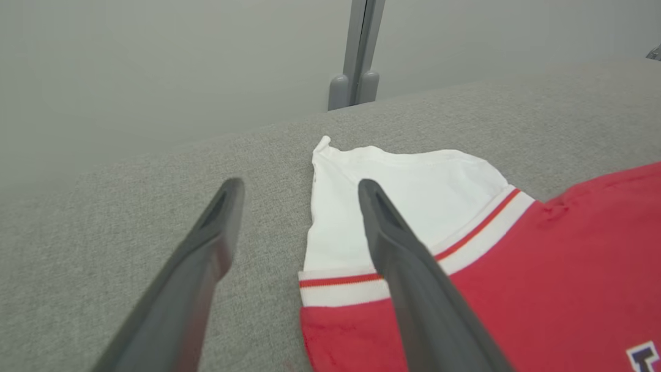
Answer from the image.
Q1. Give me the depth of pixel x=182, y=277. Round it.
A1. Its depth is about 0.07 metres.

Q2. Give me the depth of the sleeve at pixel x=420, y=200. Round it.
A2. Its depth is about 0.22 metres.

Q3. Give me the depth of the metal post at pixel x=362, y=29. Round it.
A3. Its depth is about 0.53 metres.

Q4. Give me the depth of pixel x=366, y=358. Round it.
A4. Its depth is about 0.15 metres.

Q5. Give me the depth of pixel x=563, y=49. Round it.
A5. Its depth is about 0.76 metres.

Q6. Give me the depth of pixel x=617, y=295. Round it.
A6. Its depth is about 0.18 metres.

